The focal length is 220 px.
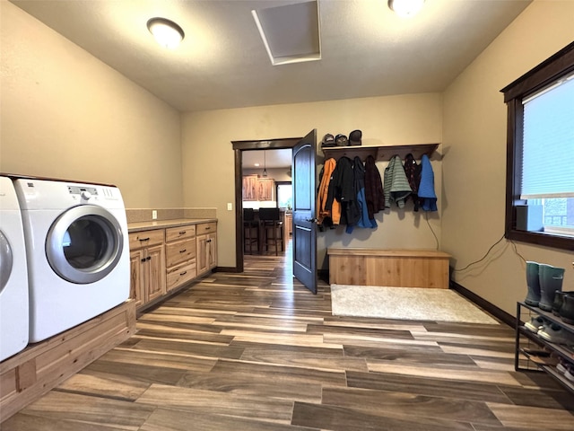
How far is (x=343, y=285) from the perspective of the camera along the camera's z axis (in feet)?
9.32

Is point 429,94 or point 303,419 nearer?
point 303,419

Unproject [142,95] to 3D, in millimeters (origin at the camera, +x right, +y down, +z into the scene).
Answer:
(-1786, -1476, 2766)

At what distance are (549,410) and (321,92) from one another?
10.6 ft

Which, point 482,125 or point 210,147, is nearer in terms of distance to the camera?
point 482,125

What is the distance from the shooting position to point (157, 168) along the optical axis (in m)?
3.01

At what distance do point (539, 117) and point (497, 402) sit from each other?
1939 millimetres

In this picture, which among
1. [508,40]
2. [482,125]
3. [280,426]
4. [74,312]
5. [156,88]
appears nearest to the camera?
[280,426]

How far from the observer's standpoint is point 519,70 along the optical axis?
5.82ft

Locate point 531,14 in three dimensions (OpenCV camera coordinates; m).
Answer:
(1.80, -1.48, 1.65)

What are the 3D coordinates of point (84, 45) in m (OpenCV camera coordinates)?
(-1.85, -1.55, 2.05)

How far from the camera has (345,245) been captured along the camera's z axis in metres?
3.20

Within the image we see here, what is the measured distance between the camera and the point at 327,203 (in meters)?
2.91

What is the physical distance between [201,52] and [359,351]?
286 cm

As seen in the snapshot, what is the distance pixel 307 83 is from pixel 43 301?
295 centimetres

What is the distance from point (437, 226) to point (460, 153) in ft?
3.18

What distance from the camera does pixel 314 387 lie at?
1.22 metres

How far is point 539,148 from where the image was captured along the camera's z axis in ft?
5.50

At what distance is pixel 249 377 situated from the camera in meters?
1.30

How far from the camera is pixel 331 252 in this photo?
2889 mm

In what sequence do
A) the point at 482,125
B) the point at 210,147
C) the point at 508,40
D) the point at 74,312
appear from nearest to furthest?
1. the point at 74,312
2. the point at 508,40
3. the point at 482,125
4. the point at 210,147

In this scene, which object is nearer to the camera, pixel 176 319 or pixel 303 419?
pixel 303 419

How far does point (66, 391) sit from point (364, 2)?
305 cm
